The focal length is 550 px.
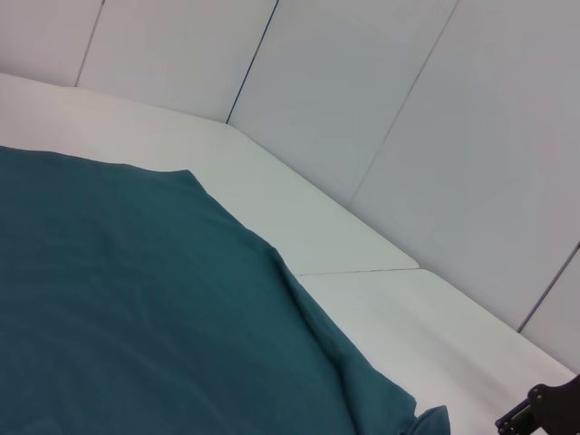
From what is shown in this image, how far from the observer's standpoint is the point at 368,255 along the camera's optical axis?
87.7cm

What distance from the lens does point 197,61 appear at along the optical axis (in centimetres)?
115.8

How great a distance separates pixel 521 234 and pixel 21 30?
85.3cm

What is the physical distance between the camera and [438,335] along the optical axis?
70.5 centimetres

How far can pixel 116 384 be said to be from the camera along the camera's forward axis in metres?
0.38

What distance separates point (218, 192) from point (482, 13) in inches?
20.39

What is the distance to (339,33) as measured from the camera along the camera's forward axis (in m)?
1.10

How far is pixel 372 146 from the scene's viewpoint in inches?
41.10

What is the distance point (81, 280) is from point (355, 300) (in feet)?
1.14

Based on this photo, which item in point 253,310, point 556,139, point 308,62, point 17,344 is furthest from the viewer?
point 308,62

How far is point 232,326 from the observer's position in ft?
1.67

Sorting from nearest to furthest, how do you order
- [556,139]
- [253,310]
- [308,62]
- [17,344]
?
[17,344] → [253,310] → [556,139] → [308,62]

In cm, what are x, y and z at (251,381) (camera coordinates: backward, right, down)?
(-44.6, -2.6, 13.0)

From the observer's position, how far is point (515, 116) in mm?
865

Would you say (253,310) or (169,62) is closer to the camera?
(253,310)

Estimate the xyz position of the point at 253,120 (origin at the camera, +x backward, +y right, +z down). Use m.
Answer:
(-1.268, -0.070, -0.229)

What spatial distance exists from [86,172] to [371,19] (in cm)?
63.9

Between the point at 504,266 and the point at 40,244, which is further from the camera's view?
the point at 504,266

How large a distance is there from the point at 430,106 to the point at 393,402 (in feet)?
1.99

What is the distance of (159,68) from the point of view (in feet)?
3.63

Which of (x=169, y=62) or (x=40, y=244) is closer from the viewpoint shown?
(x=40, y=244)

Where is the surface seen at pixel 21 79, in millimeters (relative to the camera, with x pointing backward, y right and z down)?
(-911, -429, -231)

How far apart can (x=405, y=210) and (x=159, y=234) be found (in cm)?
52.6
